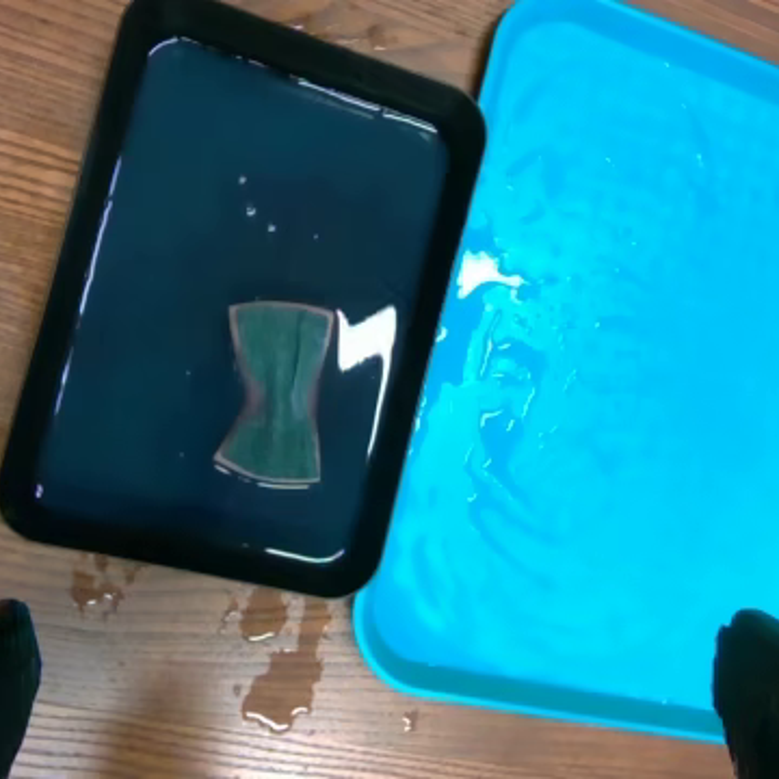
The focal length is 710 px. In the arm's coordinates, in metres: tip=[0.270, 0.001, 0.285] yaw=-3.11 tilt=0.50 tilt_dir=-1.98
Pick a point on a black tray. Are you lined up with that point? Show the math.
Black tray: pixel (210, 429)
Where the gripper would land: (256, 451)
Offset right in the picture ≈ -0.023 m
Offset up in the picture ≈ 0.010 m
Picture right, in the arm's axes = (cos(yaw), sin(yaw)) = (cos(-3.11), sin(-3.11)) = (-1.000, -0.032)
Picture up, in the arm's axes = (-sin(yaw), cos(yaw)) = (0.032, -1.000)
Move = offset right × picture right + offset up × picture up = -0.023 × (-1.000, -0.032) + 0.010 × (0.032, -1.000) = (0.023, -0.009) m
Goal = tip + move = (0.270, 0.001) + (0.023, -0.009) = (0.293, -0.008) m
Length of the move = √(0.023² + (-0.009)²) = 0.025 m
Lined up (within 0.02 m)? 0.025 ≥ 0.02, so no
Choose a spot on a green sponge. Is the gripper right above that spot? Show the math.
Green sponge: pixel (282, 332)
Where the gripper would land: (256, 451)
Offset right in the picture ≈ 0.013 m
Offset up in the picture ≈ 0.061 m
Picture right, in the arm's axes = (cos(yaw), sin(yaw)) = (cos(-3.11), sin(-3.11)) = (-1.000, -0.032)
Picture up, in the arm's axes = (-sin(yaw), cos(yaw)) = (0.032, -1.000)
Move = offset right × picture right + offset up × picture up = 0.013 × (-1.000, -0.032) + 0.061 × (0.032, -1.000) = (-0.011, -0.061) m
Goal = tip + move = (0.270, 0.001) + (-0.011, -0.061) = (0.259, -0.060) m
Length of the move = √((-0.011)² + (-0.061)²) = 0.062 m
Lined up (within 0.02 m)? 0.062 ≥ 0.02, so no
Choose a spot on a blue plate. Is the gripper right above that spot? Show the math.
Blue plate: pixel (671, 301)
Where the gripper would land: (256, 451)
Offset right in the picture ≈ 0.252 m
Offset up in the picture ≈ 0.086 m
Picture right, in the arm's axes = (cos(yaw), sin(yaw)) = (cos(-3.11), sin(-3.11)) = (-1.000, -0.032)
Picture up, in the arm's axes = (-sin(yaw), cos(yaw)) = (0.032, -1.000)
Move = offset right × picture right + offset up × picture up = 0.252 × (-1.000, -0.032) + 0.086 × (0.032, -1.000) = (-0.249, -0.094) m
Goal = tip + move = (0.270, 0.001) + (-0.249, -0.094) = (0.021, -0.093) m
Length of the move = √((-0.249)² + (-0.094)²) = 0.266 m
Lined up (within 0.02 m)? 0.266 ≥ 0.02, so no
